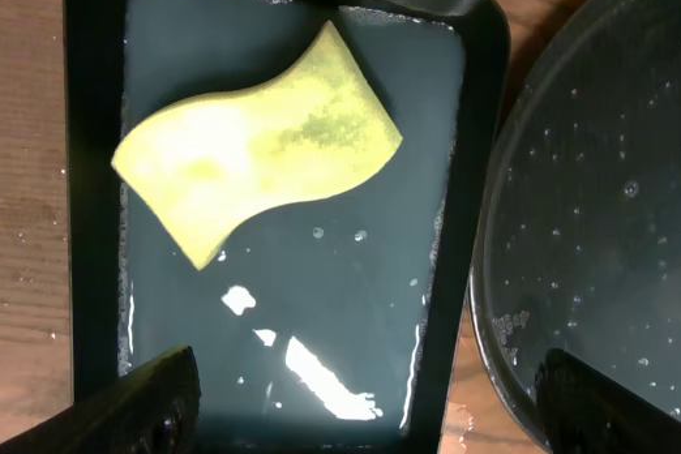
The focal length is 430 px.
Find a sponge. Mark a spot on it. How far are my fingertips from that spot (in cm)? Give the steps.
Where the fingertips would meet: at (364, 370), depth ~ 9.5 cm
Sponge: at (239, 153), depth ~ 19.4 cm
Ahead = object depth - fingertip depth = 19.4 - 9.5 = 9.9 cm
Right of the fingertips ~ -5.8 cm
Down from the fingertips ~ -6.4 cm
Straight-line distance = sqrt(ahead**2 + right**2 + down**2) = sqrt(9.9**2 + (-5.8)**2 + (-6.4)**2) = 13.1 cm
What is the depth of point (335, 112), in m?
0.196
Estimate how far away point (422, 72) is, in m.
0.223
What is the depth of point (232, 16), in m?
0.206
